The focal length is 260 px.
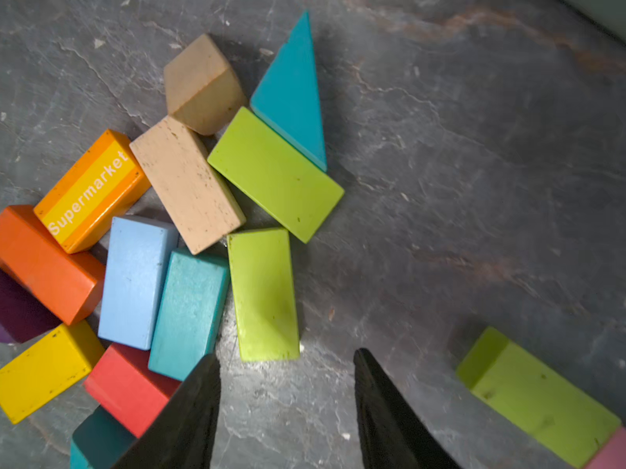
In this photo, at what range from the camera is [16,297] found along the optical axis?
0.395 feet

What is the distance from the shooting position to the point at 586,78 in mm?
135

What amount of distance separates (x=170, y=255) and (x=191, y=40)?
10.2 centimetres

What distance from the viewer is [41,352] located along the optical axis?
12.6cm

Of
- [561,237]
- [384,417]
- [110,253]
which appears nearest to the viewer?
[384,417]

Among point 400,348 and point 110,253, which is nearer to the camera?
point 110,253

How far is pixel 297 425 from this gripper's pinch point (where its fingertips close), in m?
0.074

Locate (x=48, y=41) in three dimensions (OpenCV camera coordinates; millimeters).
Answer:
(-142, -97, 123)

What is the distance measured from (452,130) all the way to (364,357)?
0.109 meters

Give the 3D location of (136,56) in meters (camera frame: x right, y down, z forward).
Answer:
(-0.093, -0.087, 0.126)

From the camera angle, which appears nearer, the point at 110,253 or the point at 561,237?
the point at 110,253

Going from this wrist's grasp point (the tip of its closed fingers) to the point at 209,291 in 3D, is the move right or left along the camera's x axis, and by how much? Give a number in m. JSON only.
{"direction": "left", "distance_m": 0.041}

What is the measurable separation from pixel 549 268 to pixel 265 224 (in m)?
0.143

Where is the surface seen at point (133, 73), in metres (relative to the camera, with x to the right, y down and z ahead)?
(-0.095, -0.079, 0.126)

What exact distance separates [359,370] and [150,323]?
0.104 m

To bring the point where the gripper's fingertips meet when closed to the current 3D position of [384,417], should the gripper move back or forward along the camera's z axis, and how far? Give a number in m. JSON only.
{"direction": "back", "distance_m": 0.024}

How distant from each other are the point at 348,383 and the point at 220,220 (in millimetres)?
107

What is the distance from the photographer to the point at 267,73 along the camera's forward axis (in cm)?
10.3

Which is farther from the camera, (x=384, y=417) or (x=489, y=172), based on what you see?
(x=489, y=172)

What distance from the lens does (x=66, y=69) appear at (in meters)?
0.125

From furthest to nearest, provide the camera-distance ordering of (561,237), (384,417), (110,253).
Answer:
1. (561,237)
2. (110,253)
3. (384,417)

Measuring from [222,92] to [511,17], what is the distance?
138 mm

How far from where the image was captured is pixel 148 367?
12.9 cm

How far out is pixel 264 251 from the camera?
124 mm

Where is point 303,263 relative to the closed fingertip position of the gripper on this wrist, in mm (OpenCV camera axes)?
(4, -34, 44)

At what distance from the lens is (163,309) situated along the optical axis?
0.413ft

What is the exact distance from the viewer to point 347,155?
5.30 inches
